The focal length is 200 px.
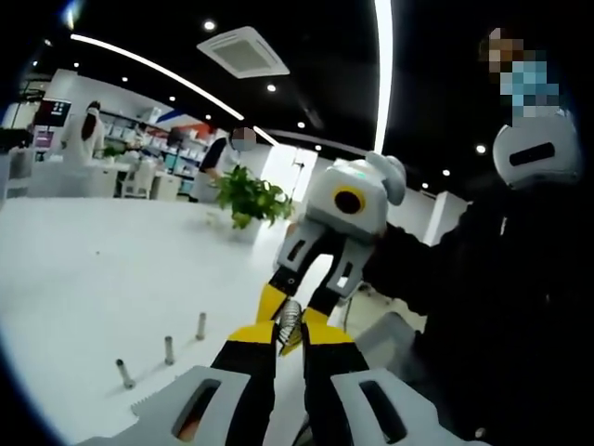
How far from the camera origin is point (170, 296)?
348 mm

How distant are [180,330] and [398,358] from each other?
0.366m

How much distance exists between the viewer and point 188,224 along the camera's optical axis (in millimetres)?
855

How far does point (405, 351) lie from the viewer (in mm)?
222

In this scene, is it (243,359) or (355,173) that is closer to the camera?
(243,359)

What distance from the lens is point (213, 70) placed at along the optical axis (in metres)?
2.367

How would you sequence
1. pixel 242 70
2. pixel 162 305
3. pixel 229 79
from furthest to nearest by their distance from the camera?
pixel 229 79 > pixel 242 70 > pixel 162 305

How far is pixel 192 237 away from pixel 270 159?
4907 mm

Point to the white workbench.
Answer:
[75,280]

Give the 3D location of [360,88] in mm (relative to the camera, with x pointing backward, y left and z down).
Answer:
(-2181, -949, -2046)

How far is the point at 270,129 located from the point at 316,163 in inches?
62.20

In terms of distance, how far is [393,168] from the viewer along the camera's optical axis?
15.6cm

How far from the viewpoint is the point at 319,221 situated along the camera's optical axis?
19.9cm

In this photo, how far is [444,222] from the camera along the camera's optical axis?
338.9cm

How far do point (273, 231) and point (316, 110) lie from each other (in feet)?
10.091

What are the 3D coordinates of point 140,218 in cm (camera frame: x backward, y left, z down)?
(-66.1, 66.7, -5.2)

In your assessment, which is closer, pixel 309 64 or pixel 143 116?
pixel 309 64

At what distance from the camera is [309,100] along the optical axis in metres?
2.980
